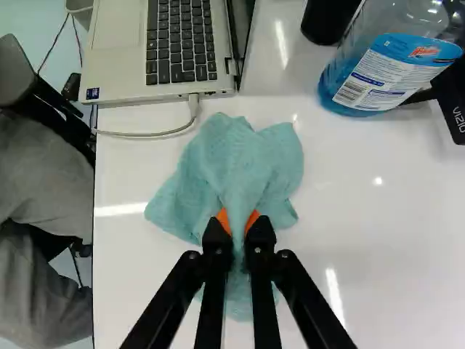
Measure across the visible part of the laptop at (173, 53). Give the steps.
Actual span: about 21.7 cm
Edges: (85, 53), (232, 53)
Apparent span = 232 - 85 = 147 px
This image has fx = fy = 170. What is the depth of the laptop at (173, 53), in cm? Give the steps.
Distance from the camera = focal length * actual span / apparent span = 170 * 21.7 / 147 = 25.1 cm
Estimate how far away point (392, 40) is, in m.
0.149
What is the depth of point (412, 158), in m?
0.240
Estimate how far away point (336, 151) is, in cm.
24.1
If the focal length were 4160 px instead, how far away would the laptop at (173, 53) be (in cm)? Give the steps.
Distance from the camera = focal length * actual span / apparent span = 4160 * 21.7 / 147 = 614.1 cm
